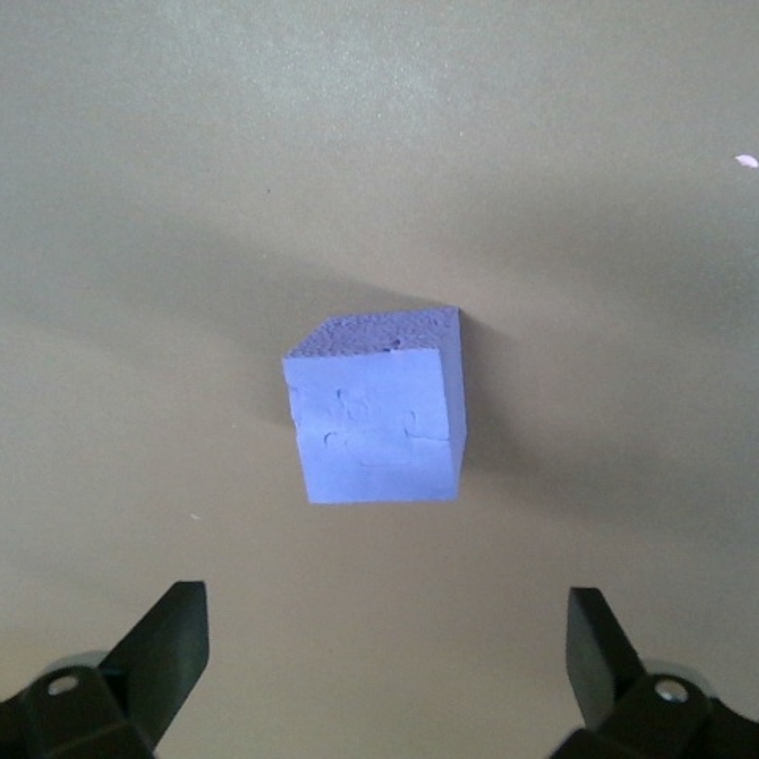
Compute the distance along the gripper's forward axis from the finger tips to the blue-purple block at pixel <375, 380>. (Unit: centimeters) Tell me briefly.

Approx. 6.1 cm.

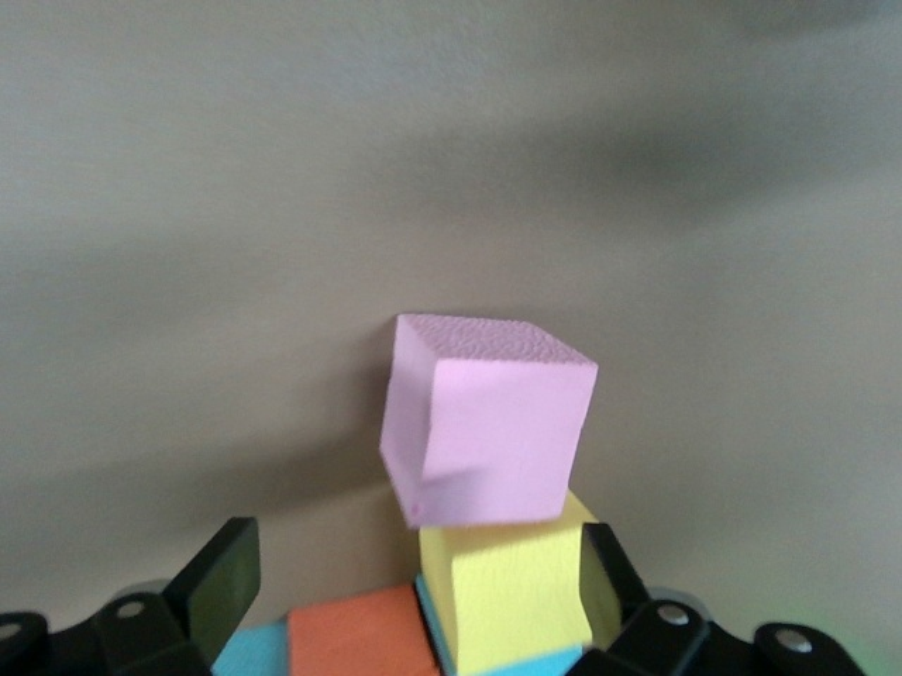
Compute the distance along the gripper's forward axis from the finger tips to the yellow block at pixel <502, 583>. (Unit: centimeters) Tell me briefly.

Approx. 4.2 cm.

